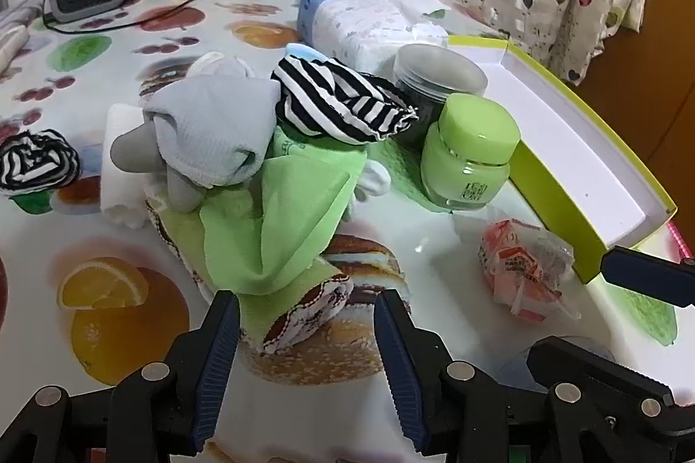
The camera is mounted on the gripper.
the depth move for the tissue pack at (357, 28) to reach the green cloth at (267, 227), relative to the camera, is closer
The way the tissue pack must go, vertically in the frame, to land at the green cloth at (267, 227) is down.
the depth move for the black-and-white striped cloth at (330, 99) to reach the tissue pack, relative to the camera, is farther
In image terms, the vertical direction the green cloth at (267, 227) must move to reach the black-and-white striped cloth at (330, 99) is up.
